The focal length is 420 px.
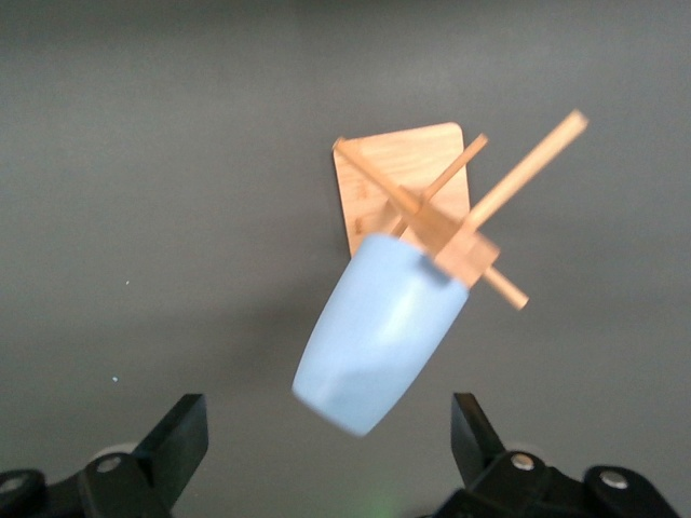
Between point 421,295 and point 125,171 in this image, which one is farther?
point 125,171

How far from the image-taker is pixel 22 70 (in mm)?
521

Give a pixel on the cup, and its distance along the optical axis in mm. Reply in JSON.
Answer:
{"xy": [378, 329], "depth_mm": 231}

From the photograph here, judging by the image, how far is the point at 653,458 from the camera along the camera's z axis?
627 mm

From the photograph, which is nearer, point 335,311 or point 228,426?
point 335,311

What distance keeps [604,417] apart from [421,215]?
52.4cm

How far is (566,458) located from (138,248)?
69.7cm

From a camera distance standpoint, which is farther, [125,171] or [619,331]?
[619,331]

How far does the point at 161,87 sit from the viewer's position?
523mm

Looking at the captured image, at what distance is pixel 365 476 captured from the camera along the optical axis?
642 millimetres

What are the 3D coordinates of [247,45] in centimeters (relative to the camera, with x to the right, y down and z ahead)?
(-12.4, -26.4, 51.0)

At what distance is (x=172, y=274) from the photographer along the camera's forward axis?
1.888 feet

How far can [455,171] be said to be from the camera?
1.275 feet

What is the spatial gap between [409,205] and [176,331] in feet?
1.402

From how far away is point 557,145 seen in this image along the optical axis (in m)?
0.207

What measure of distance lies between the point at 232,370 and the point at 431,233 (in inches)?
17.85

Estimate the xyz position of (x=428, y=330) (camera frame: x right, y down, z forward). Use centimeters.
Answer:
(4.5, 4.0, 23.6)

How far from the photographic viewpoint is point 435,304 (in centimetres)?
23.5
